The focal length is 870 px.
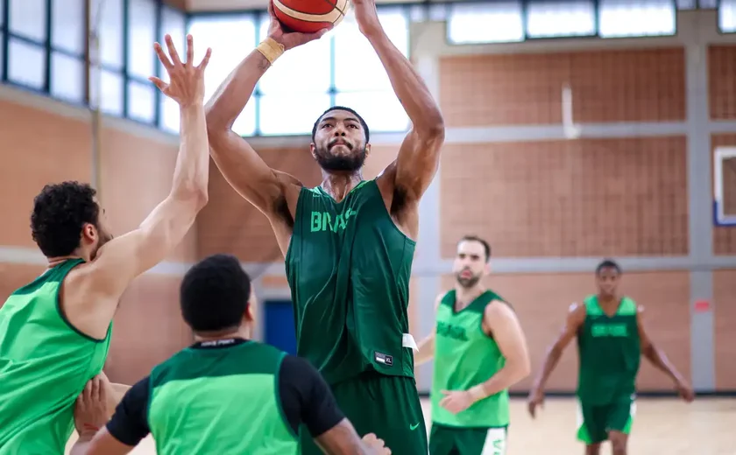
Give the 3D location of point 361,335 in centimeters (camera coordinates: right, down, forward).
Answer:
(-2, 36, 292)

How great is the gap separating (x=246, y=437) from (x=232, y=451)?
0.16 feet

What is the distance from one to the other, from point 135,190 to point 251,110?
2891 millimetres

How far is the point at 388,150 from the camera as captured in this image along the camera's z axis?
624 inches

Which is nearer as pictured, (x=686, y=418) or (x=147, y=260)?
(x=147, y=260)

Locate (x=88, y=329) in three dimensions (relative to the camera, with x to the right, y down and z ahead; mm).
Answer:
(-845, 308, 2641)

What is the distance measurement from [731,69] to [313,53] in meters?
7.48

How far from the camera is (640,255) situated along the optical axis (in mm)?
15508

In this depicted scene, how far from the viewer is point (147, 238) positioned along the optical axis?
2734 millimetres

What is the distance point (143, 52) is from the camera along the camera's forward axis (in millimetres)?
14844

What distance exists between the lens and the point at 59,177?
12414 mm

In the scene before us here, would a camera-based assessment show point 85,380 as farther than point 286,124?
No

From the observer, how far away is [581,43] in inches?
623

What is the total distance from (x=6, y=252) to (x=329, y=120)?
9.33 metres

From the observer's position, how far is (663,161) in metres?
15.6

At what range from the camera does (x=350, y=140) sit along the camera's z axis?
320cm

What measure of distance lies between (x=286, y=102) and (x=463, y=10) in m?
3.68

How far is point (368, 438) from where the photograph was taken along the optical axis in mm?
2607

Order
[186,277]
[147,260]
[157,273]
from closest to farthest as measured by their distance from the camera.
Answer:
[186,277], [147,260], [157,273]

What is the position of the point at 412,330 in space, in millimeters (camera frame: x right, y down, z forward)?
(801, 1863, 15828)

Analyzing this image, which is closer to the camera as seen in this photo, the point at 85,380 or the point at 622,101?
the point at 85,380

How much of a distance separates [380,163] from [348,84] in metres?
1.55

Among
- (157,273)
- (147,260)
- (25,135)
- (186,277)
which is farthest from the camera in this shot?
(157,273)
